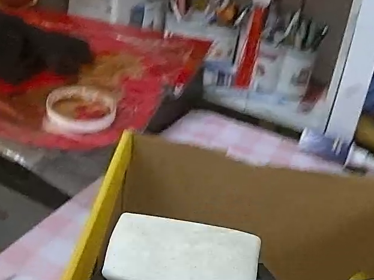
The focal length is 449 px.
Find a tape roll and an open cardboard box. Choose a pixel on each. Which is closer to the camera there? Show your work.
Tape roll: pixel (81, 110), depth ≈ 51.1 cm
Open cardboard box: pixel (269, 209), depth ≈ 33.4 cm
Comparison: 33.4 < 51.1
Closer to the camera: open cardboard box
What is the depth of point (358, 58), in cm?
55.1
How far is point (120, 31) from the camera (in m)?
0.686
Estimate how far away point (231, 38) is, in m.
0.792
